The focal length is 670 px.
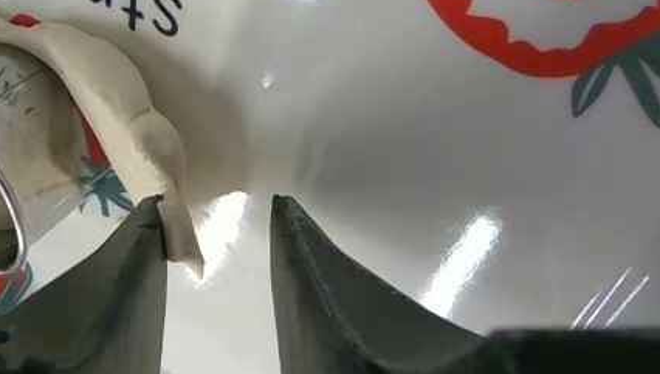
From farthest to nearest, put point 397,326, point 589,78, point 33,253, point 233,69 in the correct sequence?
point 33,253 > point 233,69 > point 589,78 > point 397,326

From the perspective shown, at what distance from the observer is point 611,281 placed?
0.14m

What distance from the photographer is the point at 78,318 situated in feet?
0.26

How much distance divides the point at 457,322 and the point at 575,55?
71mm

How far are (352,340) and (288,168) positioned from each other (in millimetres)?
87

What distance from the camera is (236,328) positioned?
20.4 centimetres

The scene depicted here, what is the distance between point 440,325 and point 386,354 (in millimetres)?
16

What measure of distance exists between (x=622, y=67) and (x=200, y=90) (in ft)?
0.29

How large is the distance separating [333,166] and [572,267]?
2.00 inches

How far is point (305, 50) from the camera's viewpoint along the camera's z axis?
13.6cm

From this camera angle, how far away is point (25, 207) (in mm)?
154

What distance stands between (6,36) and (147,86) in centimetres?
4.0

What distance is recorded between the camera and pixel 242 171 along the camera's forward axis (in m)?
0.17

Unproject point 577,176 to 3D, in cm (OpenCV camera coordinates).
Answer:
(4.3, -0.2, 12.6)

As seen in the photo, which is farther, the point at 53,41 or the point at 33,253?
the point at 33,253

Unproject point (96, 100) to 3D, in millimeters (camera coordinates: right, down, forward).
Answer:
(-56, -21, 152)

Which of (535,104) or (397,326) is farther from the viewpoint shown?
(535,104)

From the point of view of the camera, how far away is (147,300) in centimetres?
10.5

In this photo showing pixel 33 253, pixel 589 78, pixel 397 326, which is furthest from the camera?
pixel 33 253

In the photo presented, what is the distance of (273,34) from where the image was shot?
0.451ft

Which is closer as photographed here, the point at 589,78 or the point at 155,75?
the point at 589,78

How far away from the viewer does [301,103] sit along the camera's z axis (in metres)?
0.14

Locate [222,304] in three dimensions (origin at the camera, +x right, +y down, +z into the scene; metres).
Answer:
(-0.033, 0.035, 0.201)
